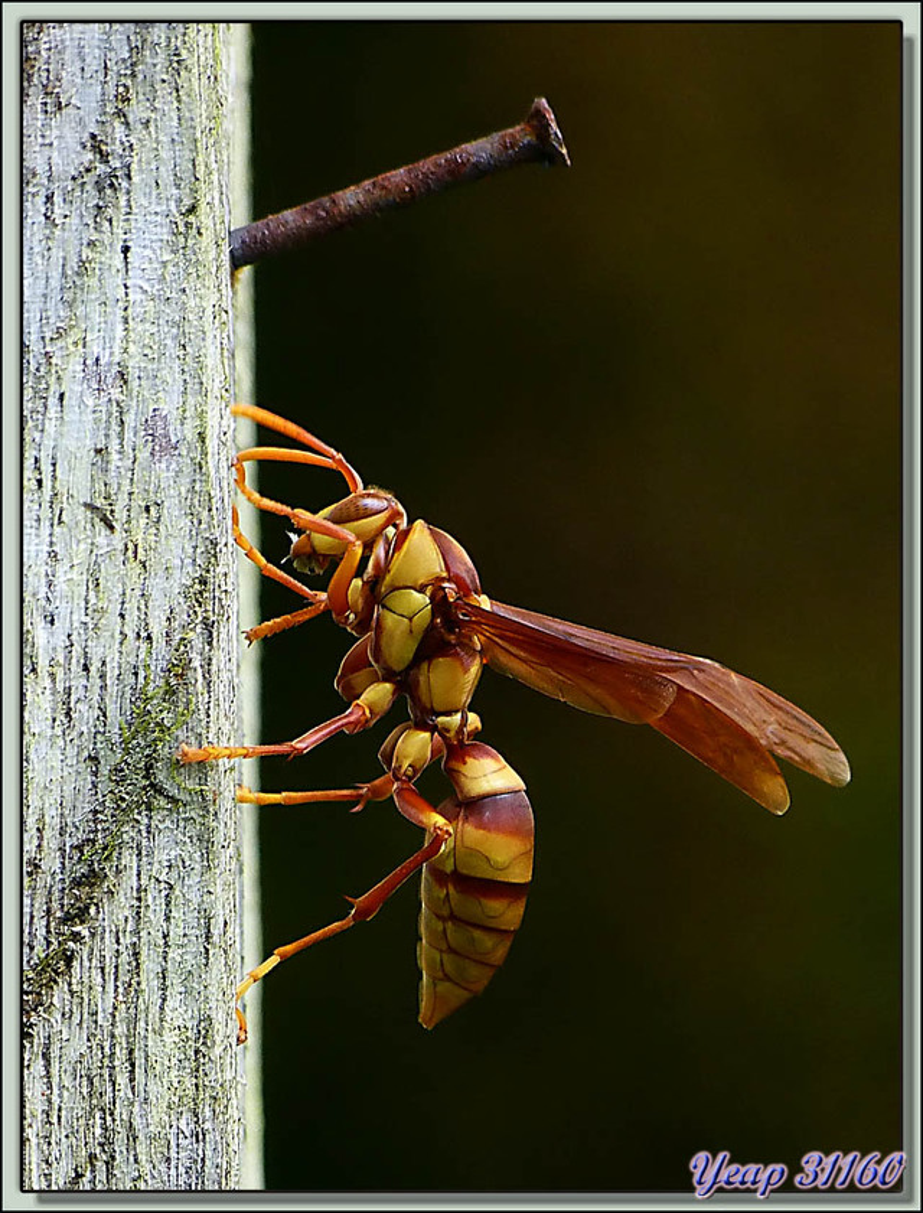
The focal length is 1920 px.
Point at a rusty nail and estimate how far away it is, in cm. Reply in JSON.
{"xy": [404, 186], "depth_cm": 8.0}
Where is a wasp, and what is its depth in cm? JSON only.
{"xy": [440, 682], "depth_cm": 8.9}
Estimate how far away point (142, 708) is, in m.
0.074
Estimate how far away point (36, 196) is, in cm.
7.4
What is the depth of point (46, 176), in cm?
7.4
